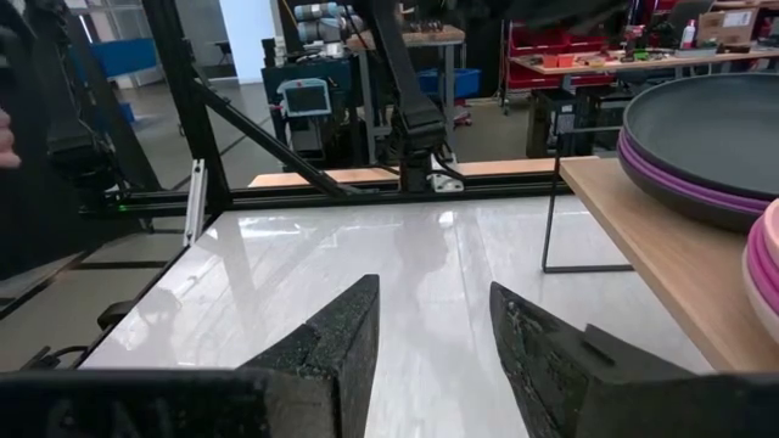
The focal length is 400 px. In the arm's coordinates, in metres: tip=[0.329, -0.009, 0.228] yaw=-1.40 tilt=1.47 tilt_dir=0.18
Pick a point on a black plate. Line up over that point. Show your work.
Black plate: pixel (701, 122)
Spot straight below the gripper: below the picture
Error right in the picture ≈ 0.266 m
Error up in the picture ≈ 0.263 m
Picture right, in the arm's axes = (cos(yaw), sin(yaw)) = (cos(-1.40), sin(-1.40)) = (0.170, -0.985)
Picture up, in the arm's axes = (-sin(yaw), cos(yaw)) = (0.985, 0.170)
Move = error right × picture right + error up × picture up = 0.266 × (0.170, -0.985) + 0.263 × (0.985, 0.170) = (0.304, -0.217) m
Goal = tip + move = (0.329, -0.009) + (0.304, -0.217) = (0.633, -0.226) m
Length of the move = √(0.304² + (-0.217)²) = 0.374 m
Lined up already (within 0.02 m)? 0.374 ≥ 0.02, so no
